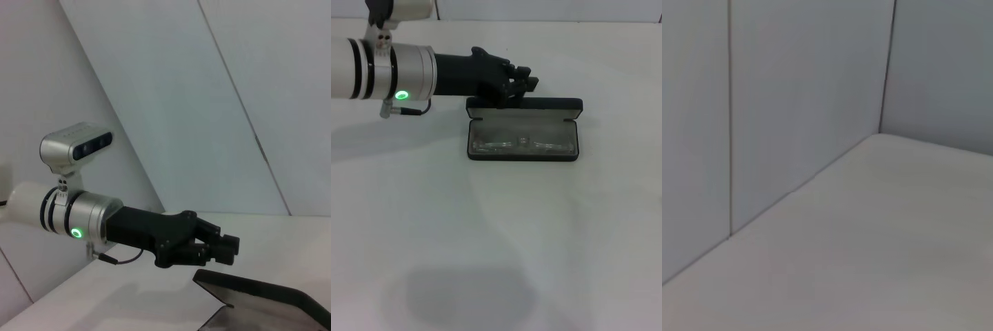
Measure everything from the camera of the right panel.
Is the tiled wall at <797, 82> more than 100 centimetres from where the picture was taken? no
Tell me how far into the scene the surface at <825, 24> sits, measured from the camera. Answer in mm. I'd say 553 millimetres.
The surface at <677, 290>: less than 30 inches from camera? yes
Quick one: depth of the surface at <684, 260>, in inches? Approximately 17.8 inches.
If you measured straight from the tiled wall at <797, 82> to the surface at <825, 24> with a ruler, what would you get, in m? Looks like 0.069 metres.
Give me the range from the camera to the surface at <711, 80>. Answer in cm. 42.1 centimetres.
